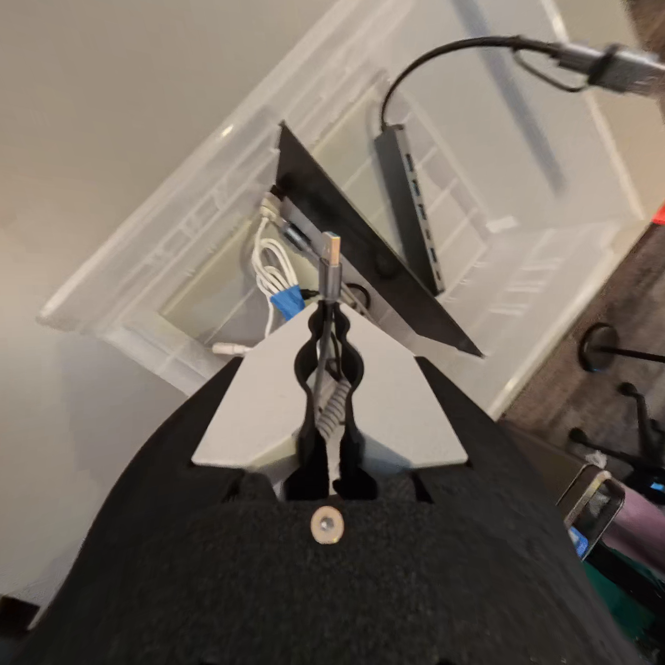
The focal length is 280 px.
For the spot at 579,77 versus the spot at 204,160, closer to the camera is the spot at 204,160.
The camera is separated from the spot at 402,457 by 6.4 centimetres.
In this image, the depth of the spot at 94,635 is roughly 3.8 centimetres.
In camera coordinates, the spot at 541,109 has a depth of 18.1 centimetres.
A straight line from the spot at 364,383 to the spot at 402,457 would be 2.5 centimetres long.
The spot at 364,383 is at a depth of 8.5 centimetres.
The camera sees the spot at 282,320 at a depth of 23.1 centimetres.
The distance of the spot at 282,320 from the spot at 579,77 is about 23.9 centimetres.
